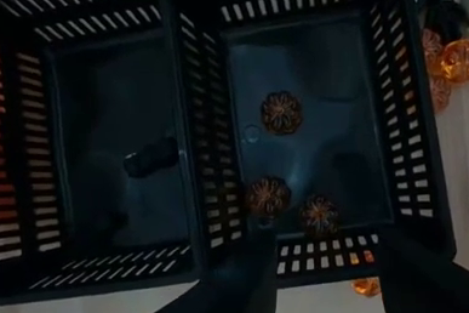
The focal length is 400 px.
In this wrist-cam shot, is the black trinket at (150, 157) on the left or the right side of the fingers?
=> The black trinket at (150, 157) lies to the gripper's left.
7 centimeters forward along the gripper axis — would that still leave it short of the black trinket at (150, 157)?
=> Yes
